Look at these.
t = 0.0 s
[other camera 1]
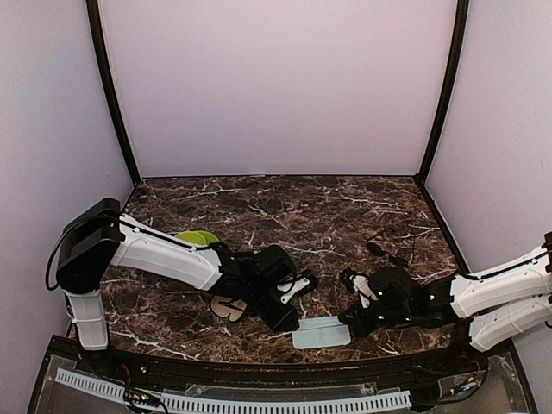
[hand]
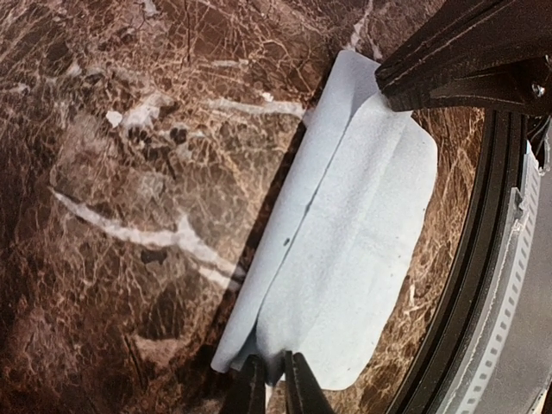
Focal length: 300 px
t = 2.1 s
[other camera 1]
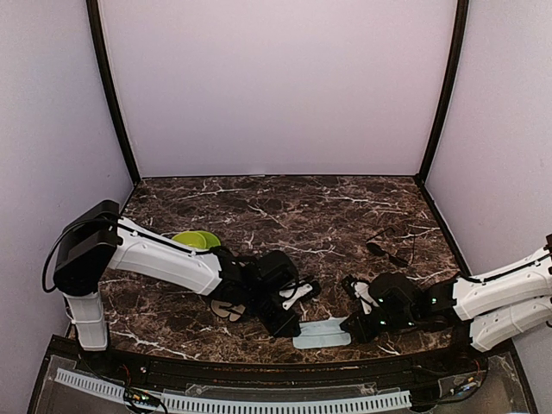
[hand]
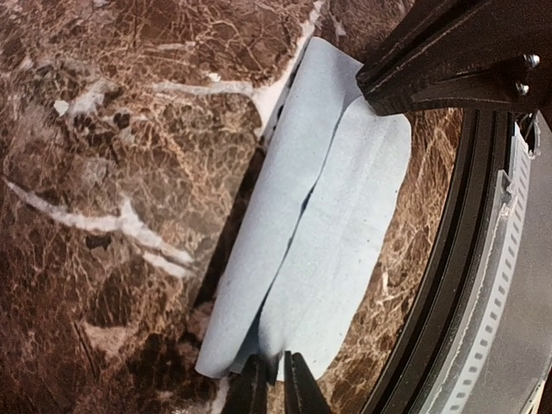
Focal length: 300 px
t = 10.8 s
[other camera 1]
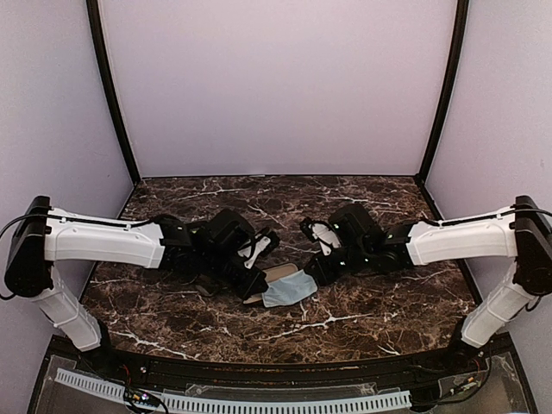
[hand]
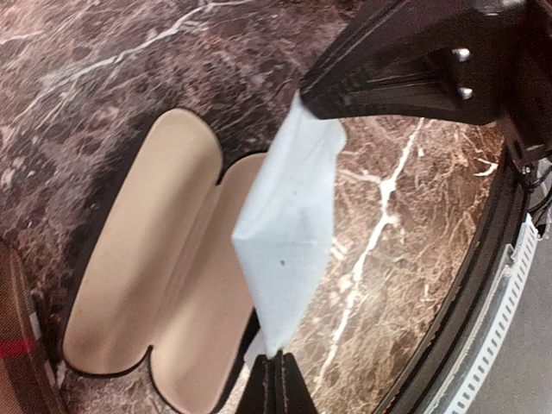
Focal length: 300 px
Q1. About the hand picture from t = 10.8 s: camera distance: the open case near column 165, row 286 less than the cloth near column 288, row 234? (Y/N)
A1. N

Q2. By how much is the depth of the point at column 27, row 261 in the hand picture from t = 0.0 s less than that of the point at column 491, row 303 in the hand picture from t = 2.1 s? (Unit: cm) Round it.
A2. 10

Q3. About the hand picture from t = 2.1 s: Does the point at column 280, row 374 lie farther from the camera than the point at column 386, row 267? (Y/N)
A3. N

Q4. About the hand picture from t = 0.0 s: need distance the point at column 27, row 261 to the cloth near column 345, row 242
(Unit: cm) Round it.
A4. 11

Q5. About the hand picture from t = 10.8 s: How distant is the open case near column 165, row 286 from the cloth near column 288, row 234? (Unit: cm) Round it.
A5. 9

